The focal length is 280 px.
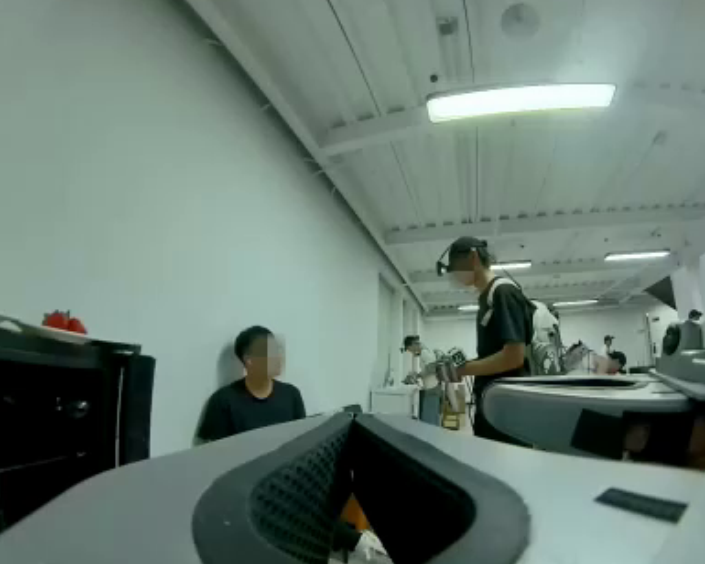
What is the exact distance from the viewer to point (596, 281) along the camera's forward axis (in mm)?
3695

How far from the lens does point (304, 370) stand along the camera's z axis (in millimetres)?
1936

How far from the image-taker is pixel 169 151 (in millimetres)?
1042

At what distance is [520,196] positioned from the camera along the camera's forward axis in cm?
255.5

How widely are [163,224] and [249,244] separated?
53.6 centimetres

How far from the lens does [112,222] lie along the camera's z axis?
2.731 feet

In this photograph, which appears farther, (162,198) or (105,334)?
(162,198)

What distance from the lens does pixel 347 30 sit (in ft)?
4.102

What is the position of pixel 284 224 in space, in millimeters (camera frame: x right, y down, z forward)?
(-461, -394, 1829)

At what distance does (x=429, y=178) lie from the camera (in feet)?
8.114

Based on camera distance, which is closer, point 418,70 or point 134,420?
point 134,420

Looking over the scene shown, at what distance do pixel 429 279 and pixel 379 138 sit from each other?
269.7cm

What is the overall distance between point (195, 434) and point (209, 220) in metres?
1.035

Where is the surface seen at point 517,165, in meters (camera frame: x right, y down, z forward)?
(1.479, -1.040, 2.163)

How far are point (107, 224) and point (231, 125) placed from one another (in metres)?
0.913

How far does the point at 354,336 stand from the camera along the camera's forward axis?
8.975 feet

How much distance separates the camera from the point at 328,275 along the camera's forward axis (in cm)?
234.0

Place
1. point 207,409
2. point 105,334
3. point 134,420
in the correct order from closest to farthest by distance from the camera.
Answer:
point 134,420 → point 105,334 → point 207,409

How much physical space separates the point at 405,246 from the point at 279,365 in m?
2.616

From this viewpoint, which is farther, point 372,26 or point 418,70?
point 418,70

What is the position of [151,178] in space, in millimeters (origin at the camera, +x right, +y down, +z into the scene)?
(-849, -436, 972)

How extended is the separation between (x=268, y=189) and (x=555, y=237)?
345.0 cm

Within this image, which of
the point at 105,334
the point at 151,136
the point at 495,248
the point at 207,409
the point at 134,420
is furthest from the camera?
the point at 495,248
